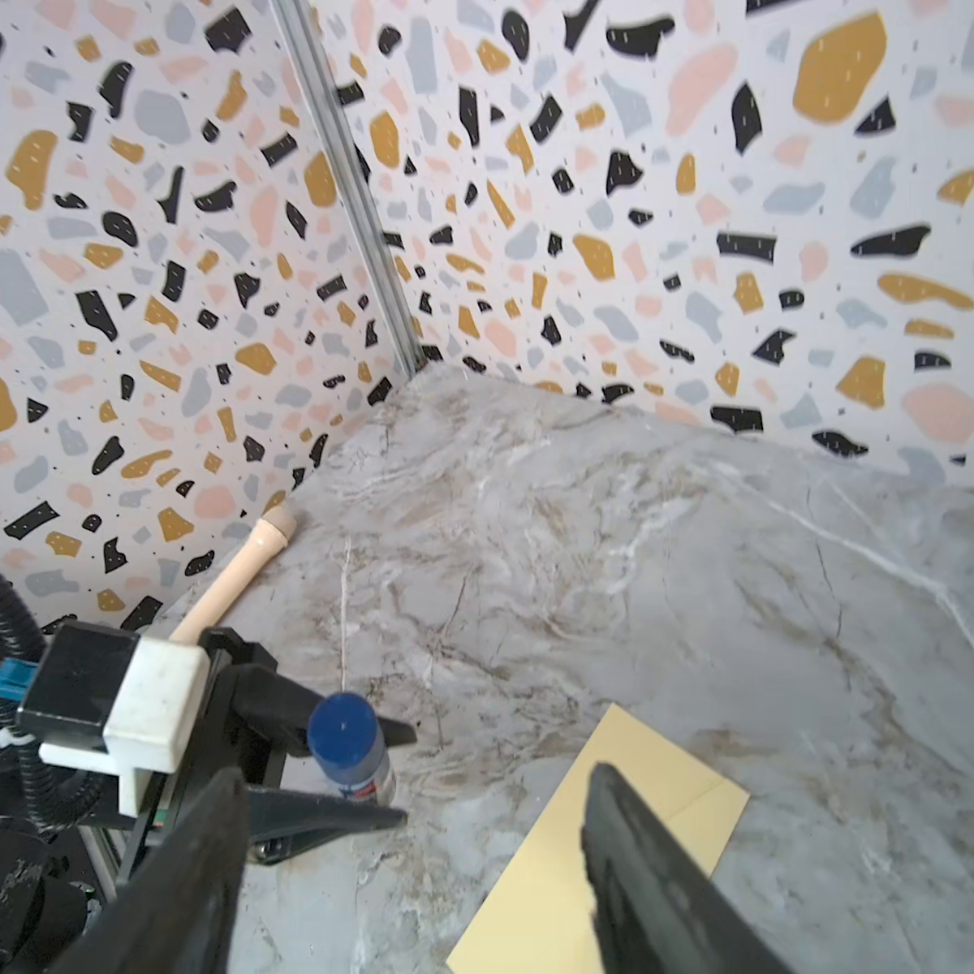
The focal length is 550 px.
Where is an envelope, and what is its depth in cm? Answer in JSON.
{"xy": [551, 861], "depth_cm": 40.6}
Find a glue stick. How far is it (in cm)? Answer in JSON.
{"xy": [350, 741], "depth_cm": 19.2}
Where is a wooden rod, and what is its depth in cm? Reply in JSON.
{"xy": [230, 581], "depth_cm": 68.5}
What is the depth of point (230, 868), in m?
0.08
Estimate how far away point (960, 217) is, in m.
0.41
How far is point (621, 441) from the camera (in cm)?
68.3
